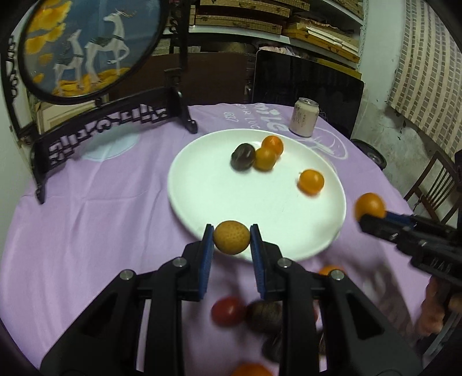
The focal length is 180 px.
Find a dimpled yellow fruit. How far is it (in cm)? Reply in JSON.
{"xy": [232, 237], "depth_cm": 11.0}
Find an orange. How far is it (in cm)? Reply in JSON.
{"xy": [370, 205], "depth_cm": 12.6}
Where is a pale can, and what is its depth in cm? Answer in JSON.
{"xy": [304, 116], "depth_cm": 38.1}
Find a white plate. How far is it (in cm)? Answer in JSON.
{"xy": [202, 185], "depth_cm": 25.3}
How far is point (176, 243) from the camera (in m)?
0.191
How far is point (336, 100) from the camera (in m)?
1.041
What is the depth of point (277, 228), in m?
0.213
